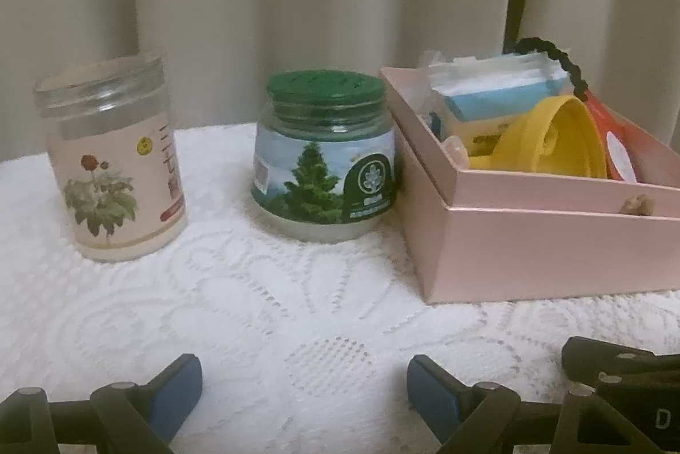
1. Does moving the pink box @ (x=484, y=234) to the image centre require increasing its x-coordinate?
no
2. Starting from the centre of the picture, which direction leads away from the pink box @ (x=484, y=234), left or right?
left
